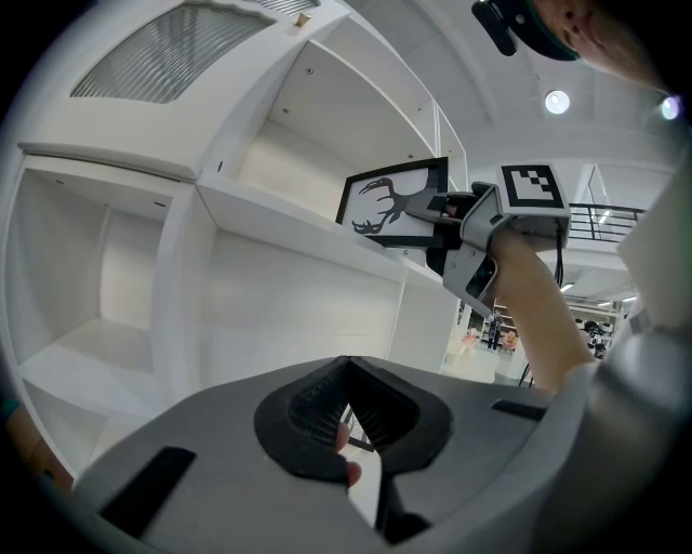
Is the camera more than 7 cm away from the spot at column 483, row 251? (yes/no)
yes
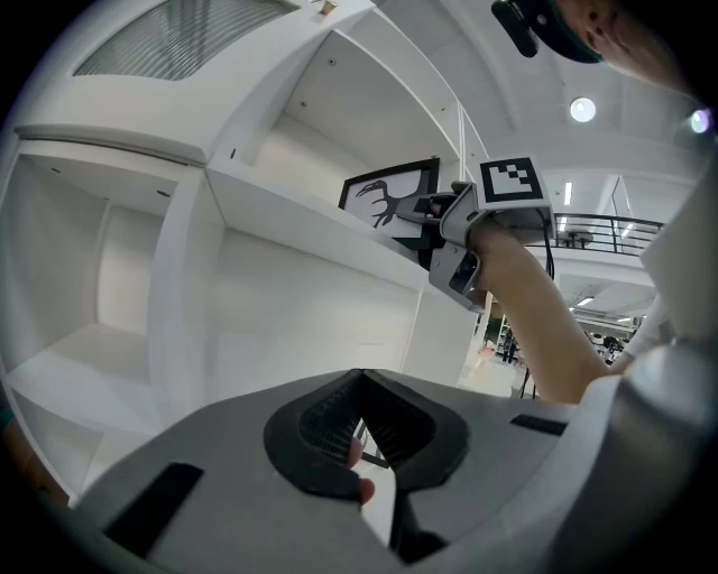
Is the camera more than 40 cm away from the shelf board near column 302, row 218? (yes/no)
no
